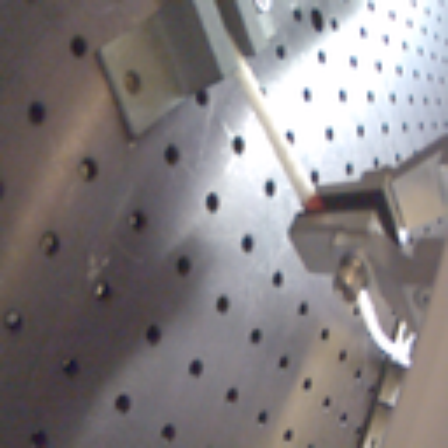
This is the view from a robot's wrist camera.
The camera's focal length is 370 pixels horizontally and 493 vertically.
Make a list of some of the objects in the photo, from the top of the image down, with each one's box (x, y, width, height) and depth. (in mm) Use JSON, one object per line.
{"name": "metal bracket", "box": [98, 0, 136, 136], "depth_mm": 141}
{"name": "metal bracket", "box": [217, 0, 59, 56], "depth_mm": 138}

